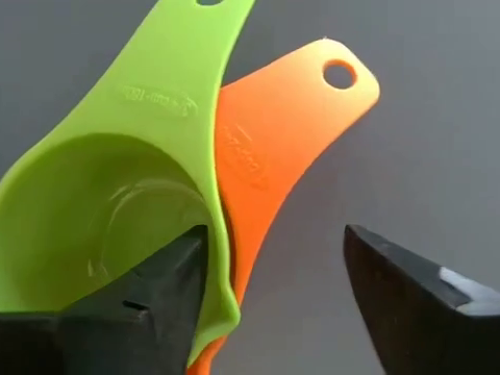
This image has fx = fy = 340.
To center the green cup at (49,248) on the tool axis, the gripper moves 0.08 metres to the left and 0.00 metres down.
